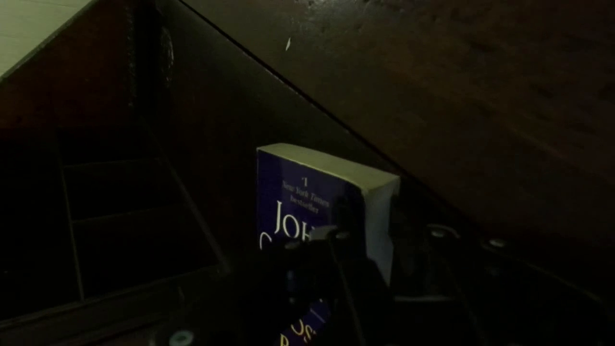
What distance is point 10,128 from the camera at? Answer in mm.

530

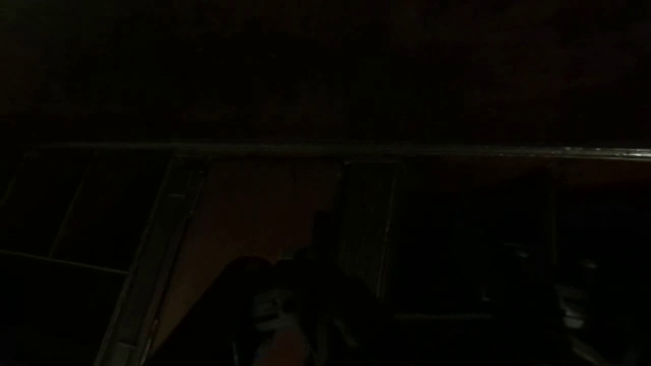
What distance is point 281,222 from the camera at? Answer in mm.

336

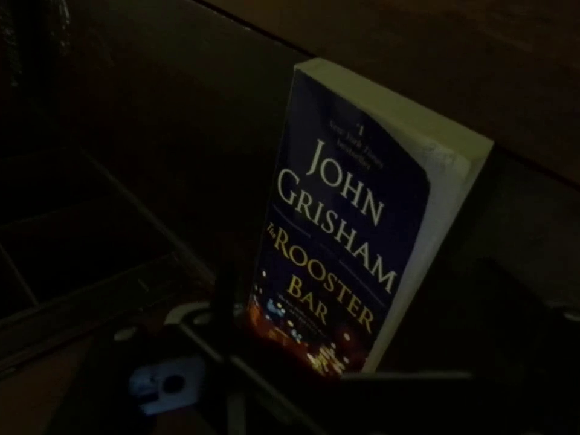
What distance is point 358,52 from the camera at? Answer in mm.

234

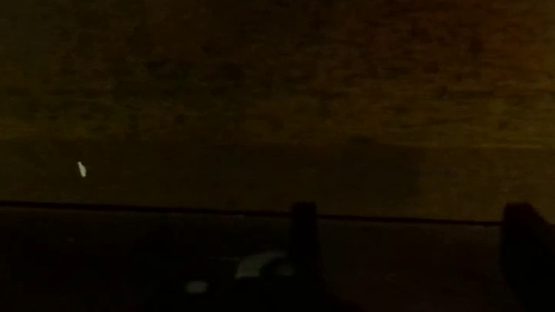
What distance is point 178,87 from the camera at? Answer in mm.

266

